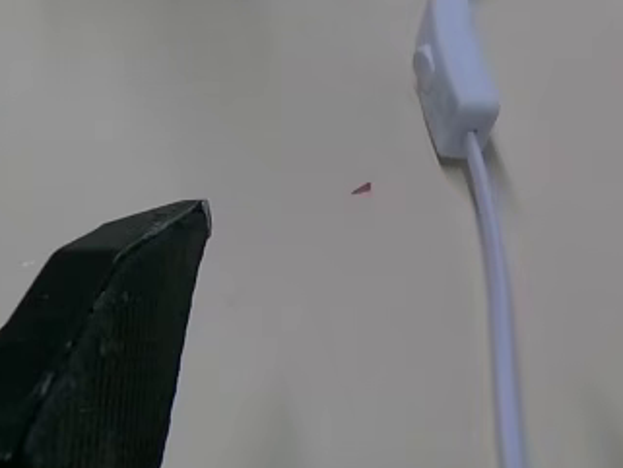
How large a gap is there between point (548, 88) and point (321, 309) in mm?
114

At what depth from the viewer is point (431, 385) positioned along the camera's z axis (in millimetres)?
191

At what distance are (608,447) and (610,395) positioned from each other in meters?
0.014

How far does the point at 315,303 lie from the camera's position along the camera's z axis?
201mm

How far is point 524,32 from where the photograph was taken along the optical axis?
0.866ft

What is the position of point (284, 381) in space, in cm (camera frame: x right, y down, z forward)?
(-0.6, 3.5, 18.9)

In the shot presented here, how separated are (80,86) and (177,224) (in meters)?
0.157

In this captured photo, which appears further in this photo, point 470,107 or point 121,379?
point 470,107

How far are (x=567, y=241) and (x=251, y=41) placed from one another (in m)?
0.119

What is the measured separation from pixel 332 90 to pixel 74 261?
0.171m

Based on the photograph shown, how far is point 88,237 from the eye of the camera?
8.6cm

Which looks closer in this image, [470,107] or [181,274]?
[181,274]

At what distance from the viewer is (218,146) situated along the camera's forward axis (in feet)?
0.741

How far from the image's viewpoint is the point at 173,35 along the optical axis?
24.8 centimetres

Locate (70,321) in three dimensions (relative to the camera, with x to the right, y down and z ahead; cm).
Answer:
(-2.1, 0.7, 7.0)

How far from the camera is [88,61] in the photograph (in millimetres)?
240

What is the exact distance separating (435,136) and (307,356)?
0.264 feet

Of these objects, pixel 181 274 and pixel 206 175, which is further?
pixel 206 175

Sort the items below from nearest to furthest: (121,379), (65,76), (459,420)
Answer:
(121,379) < (459,420) < (65,76)

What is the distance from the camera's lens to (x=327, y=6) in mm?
262

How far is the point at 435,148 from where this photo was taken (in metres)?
0.232

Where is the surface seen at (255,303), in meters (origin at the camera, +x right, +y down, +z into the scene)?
(-0.014, 0.017, 0.200)

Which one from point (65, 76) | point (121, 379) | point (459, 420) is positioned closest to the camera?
point (121, 379)
